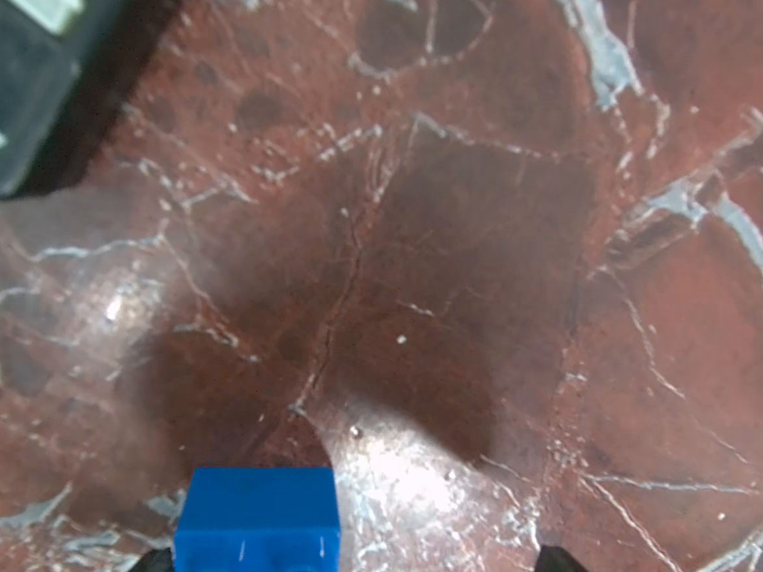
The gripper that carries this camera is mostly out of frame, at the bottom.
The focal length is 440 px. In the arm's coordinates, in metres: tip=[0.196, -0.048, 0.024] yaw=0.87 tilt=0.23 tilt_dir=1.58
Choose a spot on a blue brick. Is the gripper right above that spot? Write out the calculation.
Blue brick: at (260, 527)
Where the gripper would land: (343, 517)
Gap right in the picture ≈ -0.019 m
Gap up in the picture ≈ 0.016 m (measured parallel to the ground, though from here the point appears below the landing spot)
Picture right, in the arm's axes = (cos(yaw), sin(yaw)) = (cos(0.87), sin(0.87)) = (0.645, 0.764)
Picture up, in the arm's axes = (-sin(yaw), cos(yaw)) = (-0.764, 0.645)
Move = gap right * picture right + gap up * picture up = -0.019 * (0.645, 0.764) + 0.016 * (-0.764, 0.645) = (-0.024, -0.004) m
Goal = tip + move = (0.196, -0.048) + (-0.024, -0.004) = (0.172, -0.052) m
Length of the move = sqrt((-0.024)^2 + (-0.004)^2) = 0.024 m
Lined up (within 0.02 m)? 0.024 >= 0.02, so no
